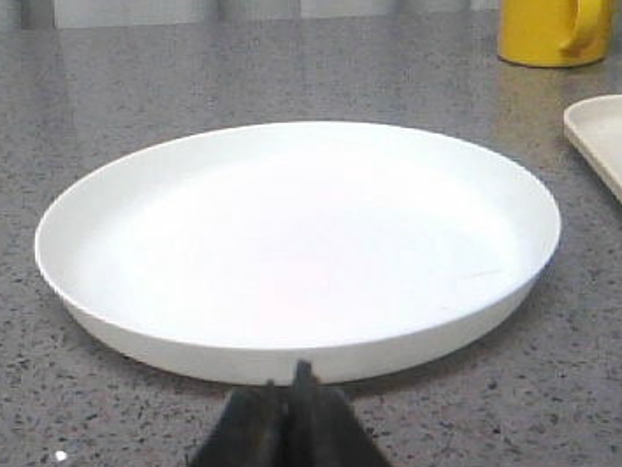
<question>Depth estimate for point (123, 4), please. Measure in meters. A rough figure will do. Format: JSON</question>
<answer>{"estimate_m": 0.71}</answer>
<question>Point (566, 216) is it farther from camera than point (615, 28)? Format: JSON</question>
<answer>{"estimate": false}</answer>
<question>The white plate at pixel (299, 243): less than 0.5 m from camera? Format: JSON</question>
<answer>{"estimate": true}</answer>
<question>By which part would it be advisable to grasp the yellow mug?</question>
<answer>By its handle</answer>
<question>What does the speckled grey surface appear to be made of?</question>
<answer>It appears to be made of stone or a stone-like composite.</answer>
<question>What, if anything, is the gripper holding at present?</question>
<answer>The gripper does not appear to be holding anything.</answer>
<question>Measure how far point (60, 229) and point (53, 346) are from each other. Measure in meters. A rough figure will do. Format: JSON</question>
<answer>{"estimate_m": 0.06}</answer>
